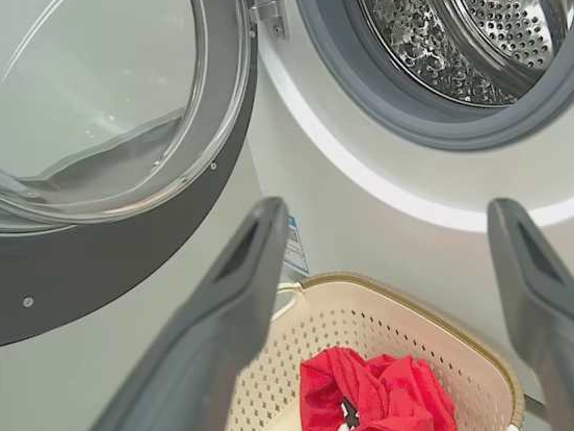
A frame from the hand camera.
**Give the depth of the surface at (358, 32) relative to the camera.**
Approximately 0.519 metres.

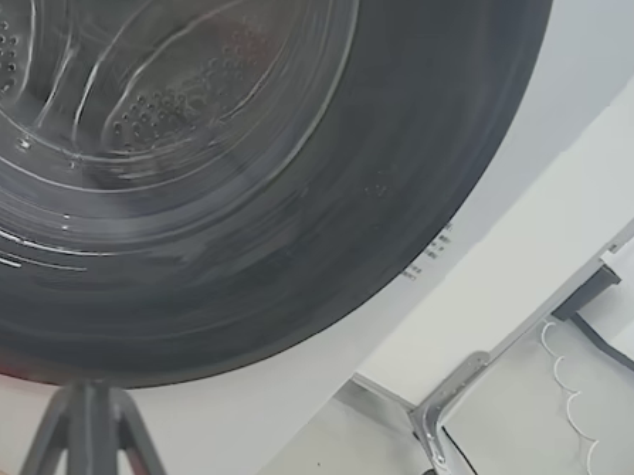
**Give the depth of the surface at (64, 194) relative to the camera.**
Approximately 0.421 metres.

